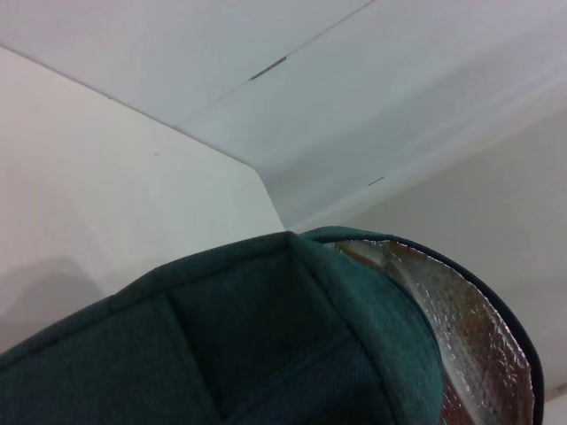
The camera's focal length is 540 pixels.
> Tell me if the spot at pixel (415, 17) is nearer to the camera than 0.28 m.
No
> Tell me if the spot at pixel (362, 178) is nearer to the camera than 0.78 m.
No
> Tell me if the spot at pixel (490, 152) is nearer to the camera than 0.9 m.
No
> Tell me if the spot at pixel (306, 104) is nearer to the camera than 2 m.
Yes
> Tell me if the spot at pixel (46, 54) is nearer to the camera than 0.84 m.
Yes
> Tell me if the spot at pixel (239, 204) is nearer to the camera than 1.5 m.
Yes
